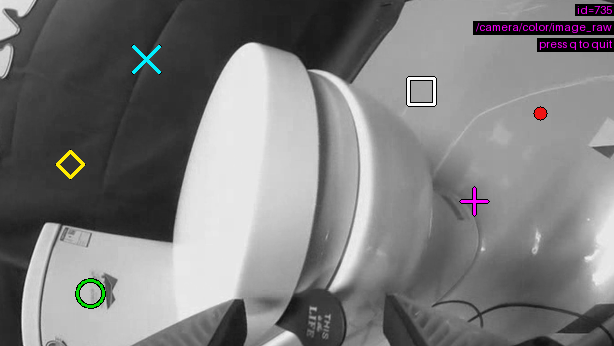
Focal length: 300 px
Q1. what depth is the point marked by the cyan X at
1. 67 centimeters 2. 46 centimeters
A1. 1

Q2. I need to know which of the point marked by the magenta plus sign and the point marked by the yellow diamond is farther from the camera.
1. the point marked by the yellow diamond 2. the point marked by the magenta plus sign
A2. 1

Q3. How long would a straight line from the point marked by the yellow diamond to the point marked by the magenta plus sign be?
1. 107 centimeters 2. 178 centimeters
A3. 1

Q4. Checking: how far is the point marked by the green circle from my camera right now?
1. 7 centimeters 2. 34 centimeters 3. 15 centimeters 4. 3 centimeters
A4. 2

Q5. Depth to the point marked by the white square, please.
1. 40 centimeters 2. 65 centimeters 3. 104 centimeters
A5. 2

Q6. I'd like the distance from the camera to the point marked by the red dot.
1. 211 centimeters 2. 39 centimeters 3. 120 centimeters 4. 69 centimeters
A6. 2

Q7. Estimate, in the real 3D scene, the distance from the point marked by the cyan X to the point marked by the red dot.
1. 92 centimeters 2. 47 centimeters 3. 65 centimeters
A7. 1

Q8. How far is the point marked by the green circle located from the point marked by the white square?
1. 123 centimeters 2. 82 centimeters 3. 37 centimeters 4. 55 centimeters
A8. 2

